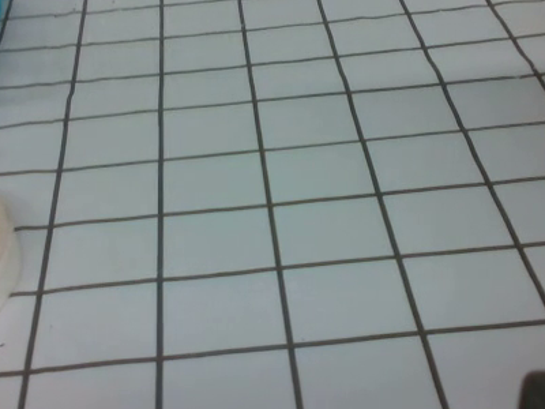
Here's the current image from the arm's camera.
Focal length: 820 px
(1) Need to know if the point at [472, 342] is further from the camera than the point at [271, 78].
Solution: Nope
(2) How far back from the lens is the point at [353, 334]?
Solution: Approx. 30.6 cm
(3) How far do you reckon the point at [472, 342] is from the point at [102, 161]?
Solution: Approx. 18.7 cm
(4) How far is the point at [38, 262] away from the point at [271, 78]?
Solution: Approx. 16.4 cm
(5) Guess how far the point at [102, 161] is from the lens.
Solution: Approx. 38.6 cm
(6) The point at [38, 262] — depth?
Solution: Approx. 33.7 cm
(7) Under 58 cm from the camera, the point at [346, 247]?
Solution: Yep
